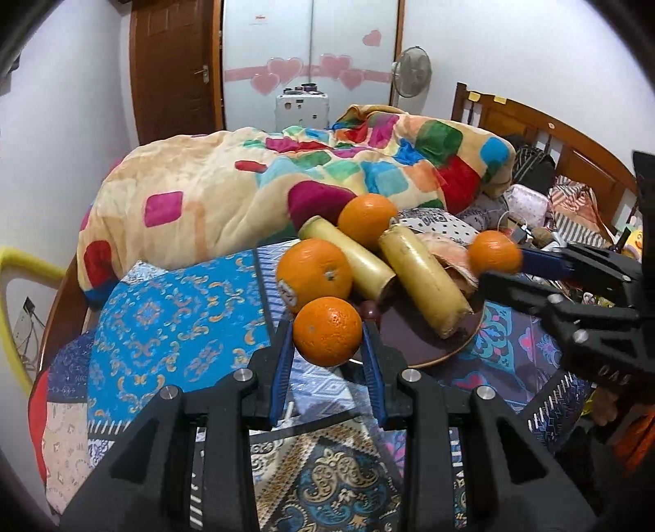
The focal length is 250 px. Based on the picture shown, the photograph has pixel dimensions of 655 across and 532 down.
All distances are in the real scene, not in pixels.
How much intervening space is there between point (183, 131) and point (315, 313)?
2653mm

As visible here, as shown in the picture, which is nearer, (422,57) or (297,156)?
(297,156)

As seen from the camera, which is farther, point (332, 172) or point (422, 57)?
point (422, 57)

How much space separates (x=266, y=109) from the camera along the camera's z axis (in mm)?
1653

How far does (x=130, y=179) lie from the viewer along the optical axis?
44.9 cm

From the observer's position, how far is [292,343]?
106mm

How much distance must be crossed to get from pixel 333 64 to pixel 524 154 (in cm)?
157.0

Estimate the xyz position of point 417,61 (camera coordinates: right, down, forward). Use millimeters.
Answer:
(623, -1413, 1250)

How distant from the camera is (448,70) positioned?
124.0 cm

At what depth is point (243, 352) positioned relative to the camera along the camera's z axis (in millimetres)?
191

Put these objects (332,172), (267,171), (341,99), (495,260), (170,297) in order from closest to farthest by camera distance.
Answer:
1. (495,260)
2. (170,297)
3. (267,171)
4. (332,172)
5. (341,99)

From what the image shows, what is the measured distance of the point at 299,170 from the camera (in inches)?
19.29

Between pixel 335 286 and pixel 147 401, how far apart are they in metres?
0.18

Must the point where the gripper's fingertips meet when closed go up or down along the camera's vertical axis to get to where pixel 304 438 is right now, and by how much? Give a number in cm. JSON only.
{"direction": "down", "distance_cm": 8.2}

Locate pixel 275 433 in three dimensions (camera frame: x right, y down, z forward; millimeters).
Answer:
(-36, 116, 140)

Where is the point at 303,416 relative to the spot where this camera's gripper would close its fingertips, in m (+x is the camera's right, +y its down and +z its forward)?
(-0.017, 0.072, 0.021)

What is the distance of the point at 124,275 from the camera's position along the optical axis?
1.363ft

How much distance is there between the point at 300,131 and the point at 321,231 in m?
0.85

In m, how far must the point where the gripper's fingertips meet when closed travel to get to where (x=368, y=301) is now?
0.08

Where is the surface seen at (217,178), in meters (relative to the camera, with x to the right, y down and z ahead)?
(-0.238, -0.183, 0.483)

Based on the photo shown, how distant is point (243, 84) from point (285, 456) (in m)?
2.08

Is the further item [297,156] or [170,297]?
[297,156]

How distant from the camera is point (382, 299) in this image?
0.700ft

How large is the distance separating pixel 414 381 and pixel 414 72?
1928 mm

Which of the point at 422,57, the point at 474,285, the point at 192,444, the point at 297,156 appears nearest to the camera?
the point at 192,444

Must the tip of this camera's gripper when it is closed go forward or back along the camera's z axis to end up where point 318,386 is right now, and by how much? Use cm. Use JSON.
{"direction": "forward", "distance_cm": 4.1}

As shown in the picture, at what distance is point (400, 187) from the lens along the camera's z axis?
1.841ft
